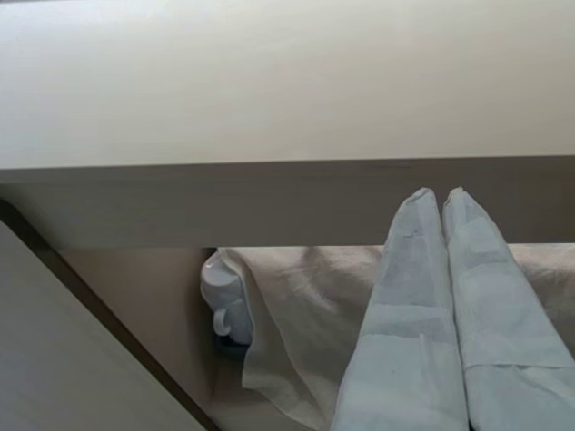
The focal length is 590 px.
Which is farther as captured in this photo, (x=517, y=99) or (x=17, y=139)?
(x=17, y=139)

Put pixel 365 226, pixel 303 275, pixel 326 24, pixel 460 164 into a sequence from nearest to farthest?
pixel 460 164
pixel 365 226
pixel 326 24
pixel 303 275

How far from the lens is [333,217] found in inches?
16.42

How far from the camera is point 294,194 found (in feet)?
1.324

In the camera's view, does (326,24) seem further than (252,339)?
No

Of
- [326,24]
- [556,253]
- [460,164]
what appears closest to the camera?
[460,164]

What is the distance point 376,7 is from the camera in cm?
47.3

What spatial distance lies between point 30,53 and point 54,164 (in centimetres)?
15.0

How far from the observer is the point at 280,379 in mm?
790

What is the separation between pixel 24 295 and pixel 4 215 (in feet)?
0.379

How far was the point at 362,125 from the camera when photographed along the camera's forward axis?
1.274 feet

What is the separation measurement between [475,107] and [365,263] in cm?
34.8

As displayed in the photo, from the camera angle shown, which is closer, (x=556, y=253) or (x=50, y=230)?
(x=50, y=230)

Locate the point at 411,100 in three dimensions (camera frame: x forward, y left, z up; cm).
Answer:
(39.4, -8.5, 7.8)

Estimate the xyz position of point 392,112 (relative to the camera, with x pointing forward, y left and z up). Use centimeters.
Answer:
(39.0, -7.1, 6.9)

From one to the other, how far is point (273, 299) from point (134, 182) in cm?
35.1

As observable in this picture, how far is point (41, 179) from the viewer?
17.16 inches

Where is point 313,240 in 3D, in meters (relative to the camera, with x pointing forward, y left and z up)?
(0.447, -0.021, -0.019)

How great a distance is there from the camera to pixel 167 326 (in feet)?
2.292

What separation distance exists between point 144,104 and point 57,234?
13.4 cm

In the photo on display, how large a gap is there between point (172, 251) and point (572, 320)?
0.475m

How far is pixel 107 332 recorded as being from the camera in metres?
0.605

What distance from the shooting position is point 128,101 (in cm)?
45.7
